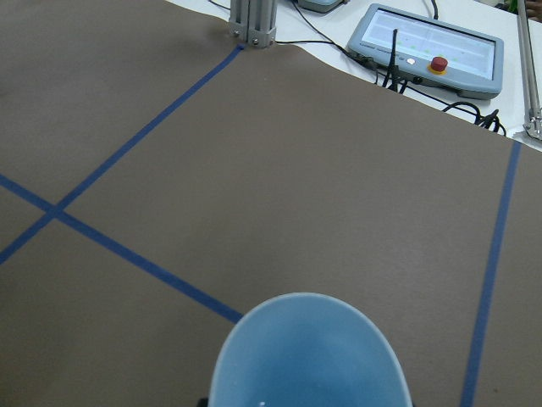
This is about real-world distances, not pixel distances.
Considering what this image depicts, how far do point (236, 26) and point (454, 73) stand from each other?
0.43m

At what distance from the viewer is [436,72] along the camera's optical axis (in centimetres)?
72.5

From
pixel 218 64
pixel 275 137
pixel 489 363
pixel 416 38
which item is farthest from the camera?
pixel 416 38

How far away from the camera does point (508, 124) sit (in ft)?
2.28

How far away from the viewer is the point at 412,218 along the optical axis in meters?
0.42

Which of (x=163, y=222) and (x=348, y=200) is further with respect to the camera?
(x=348, y=200)

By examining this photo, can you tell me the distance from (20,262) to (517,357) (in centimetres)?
44.2

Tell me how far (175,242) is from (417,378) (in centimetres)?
24.1

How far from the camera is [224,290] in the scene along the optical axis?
0.35 m

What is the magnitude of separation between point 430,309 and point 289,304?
0.24 m

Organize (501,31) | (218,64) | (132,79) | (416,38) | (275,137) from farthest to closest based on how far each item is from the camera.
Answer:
(501,31) > (416,38) > (218,64) > (132,79) > (275,137)

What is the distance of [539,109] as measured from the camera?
0.72 metres

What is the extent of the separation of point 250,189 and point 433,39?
61.5cm

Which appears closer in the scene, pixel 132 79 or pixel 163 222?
pixel 163 222

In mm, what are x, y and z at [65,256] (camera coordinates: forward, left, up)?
(350, 184, -49)

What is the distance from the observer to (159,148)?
1.444 feet

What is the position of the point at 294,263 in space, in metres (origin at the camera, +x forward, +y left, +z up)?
(0.370, -0.022, -0.058)

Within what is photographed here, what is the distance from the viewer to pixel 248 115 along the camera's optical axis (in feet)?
1.60

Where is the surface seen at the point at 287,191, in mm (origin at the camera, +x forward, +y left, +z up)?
(423, -18, 12)

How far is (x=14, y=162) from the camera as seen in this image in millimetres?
409

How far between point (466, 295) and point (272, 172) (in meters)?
0.23

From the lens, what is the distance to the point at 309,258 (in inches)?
14.77

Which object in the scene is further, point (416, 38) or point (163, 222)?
point (416, 38)
